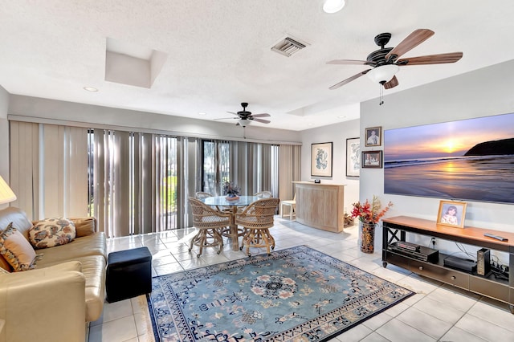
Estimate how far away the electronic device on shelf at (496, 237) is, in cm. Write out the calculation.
Edge pixels: (484, 234), (508, 240)
Real size ≈ 25.2 cm
Apparent size = √((508 - 484)² + (240 - 234)²) = 25 px
Focal length ≈ 230 px
Distance = focal length × real size / apparent size = 230 × 25.2 / 25 = 231.8 cm
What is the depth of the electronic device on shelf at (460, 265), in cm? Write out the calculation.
Edge pixels: (443, 260), (476, 267)
Real size ≈ 38.0 cm
Apparent size = √((476 - 443)² + (267 - 260)²) = 34 px
Distance = focal length × real size / apparent size = 230 × 38.0 / 34 = 257.1 cm
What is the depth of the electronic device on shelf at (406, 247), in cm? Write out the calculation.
Edge pixels: (396, 243), (420, 248)
Real size ≈ 30.8 cm
Apparent size = √((420 - 396)² + (248 - 243)²) = 25 px
Distance = focal length × real size / apparent size = 230 × 30.8 / 25 = 283.4 cm
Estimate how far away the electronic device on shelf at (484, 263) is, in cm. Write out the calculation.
Edge pixels: (483, 248), (483, 276)
Real size ≈ 29.4 cm
Apparent size = 276 - 248 = 28 px
Distance = focal length × real size / apparent size = 230 × 29.4 / 28 = 241.5 cm
